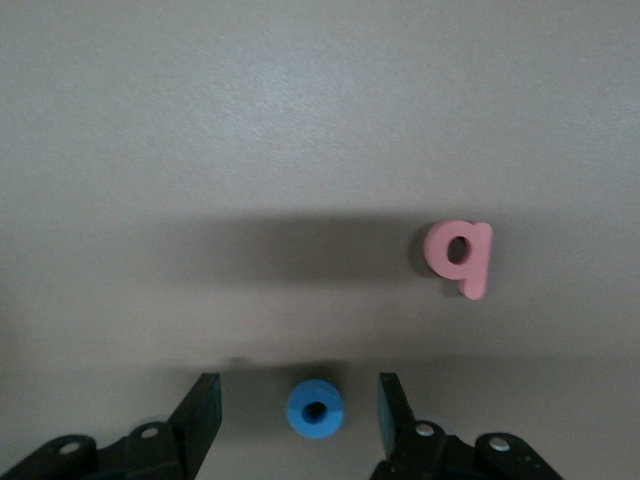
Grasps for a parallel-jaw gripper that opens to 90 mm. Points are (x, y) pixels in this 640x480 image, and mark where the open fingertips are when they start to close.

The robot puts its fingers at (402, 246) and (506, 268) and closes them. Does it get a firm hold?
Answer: Yes

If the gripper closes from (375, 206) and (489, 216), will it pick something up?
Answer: No

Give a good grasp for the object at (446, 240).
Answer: [[397, 254], [509, 261]]

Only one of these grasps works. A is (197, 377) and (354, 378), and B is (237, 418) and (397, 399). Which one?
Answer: B

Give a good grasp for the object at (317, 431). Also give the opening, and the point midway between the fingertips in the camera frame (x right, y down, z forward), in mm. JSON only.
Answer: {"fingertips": [[265, 405], [368, 407]], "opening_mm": 46, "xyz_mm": [-3, 73, 173]}

